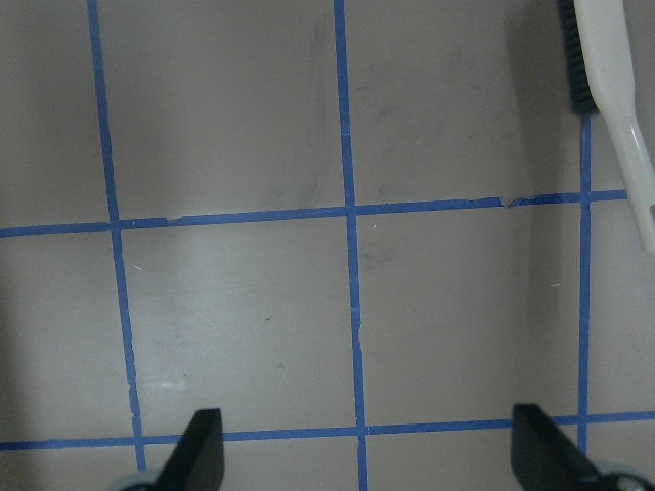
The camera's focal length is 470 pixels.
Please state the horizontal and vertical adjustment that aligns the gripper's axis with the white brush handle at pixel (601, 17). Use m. right: 0.221 meters; up: 0.231 meters
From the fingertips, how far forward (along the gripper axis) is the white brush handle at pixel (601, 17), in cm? 26.6 centimeters
